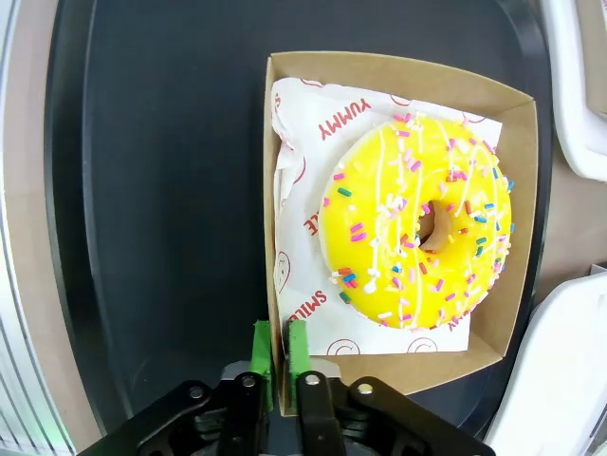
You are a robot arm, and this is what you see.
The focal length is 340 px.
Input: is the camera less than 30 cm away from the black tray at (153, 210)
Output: Yes
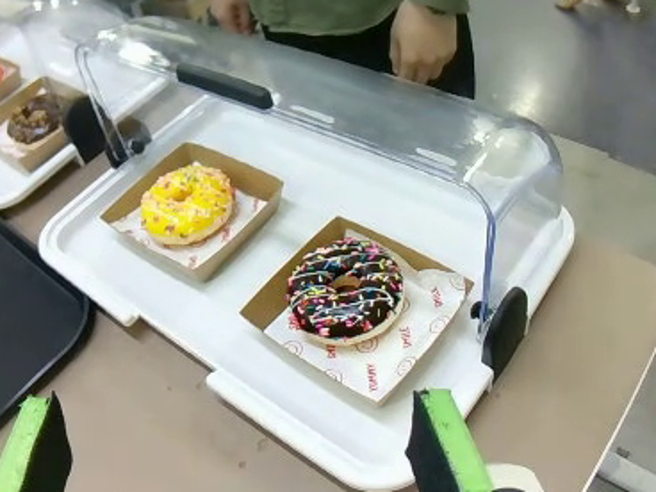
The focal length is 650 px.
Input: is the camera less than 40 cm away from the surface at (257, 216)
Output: No
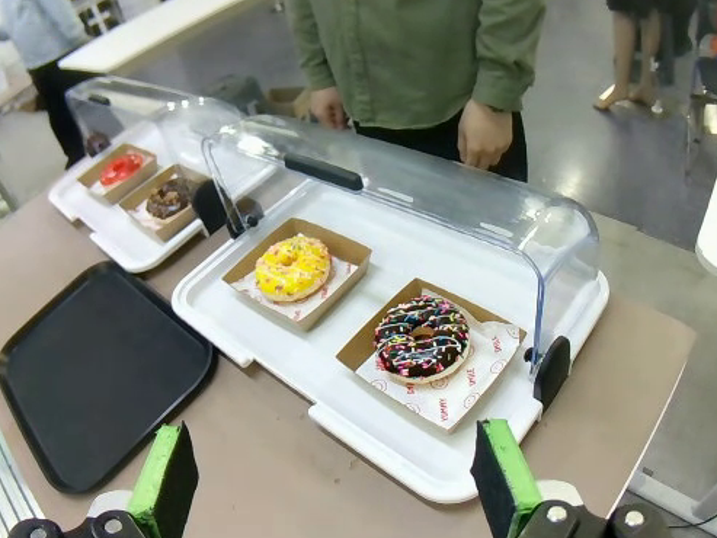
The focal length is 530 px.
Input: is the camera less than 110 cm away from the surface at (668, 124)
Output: No
